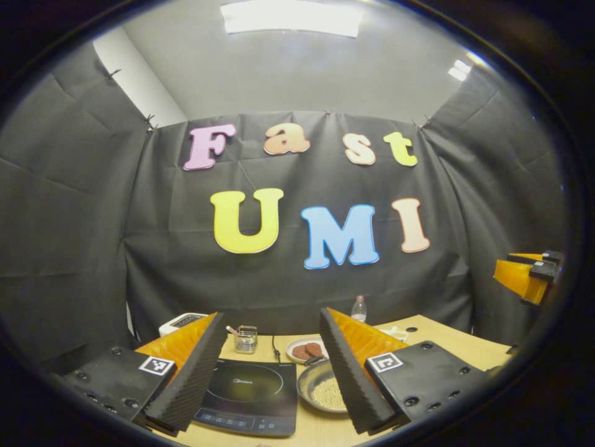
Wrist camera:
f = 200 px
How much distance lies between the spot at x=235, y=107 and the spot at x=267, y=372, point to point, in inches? 121.0 inches
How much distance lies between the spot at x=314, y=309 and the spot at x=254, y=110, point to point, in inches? 110.3 inches
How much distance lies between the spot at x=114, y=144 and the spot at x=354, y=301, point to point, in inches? 62.9 inches
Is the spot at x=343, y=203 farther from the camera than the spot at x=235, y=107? no
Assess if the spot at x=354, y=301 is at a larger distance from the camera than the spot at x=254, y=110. no
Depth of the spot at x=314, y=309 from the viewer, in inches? 33.4 inches
